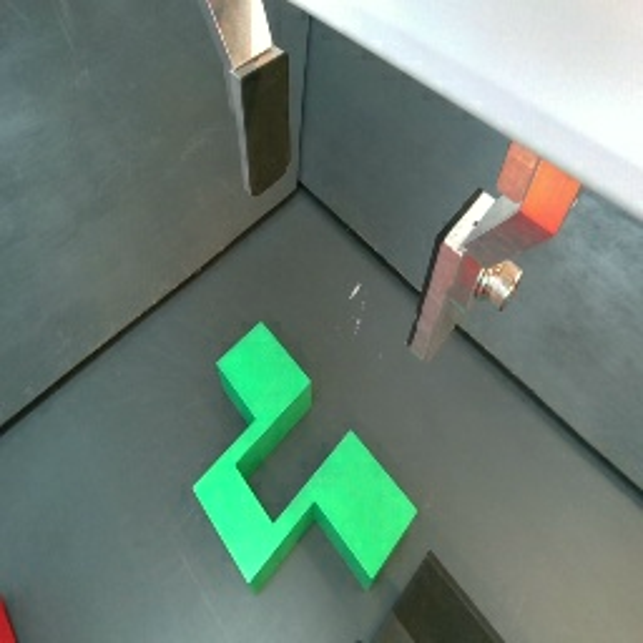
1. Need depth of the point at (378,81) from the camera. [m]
0.388
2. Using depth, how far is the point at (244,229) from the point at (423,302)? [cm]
30.2
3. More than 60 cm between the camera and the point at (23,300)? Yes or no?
No.
